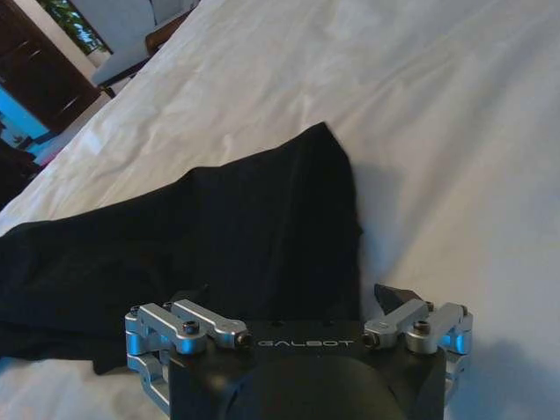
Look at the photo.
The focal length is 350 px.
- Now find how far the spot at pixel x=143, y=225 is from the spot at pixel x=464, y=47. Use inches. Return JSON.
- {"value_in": 13}
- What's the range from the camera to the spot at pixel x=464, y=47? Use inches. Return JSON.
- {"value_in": 12}
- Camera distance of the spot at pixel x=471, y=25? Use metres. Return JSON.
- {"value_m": 0.32}
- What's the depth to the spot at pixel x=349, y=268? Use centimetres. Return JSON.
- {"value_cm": 21}
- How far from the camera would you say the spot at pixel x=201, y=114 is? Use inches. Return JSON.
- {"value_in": 20}
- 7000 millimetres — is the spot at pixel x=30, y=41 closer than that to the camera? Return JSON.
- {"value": true}
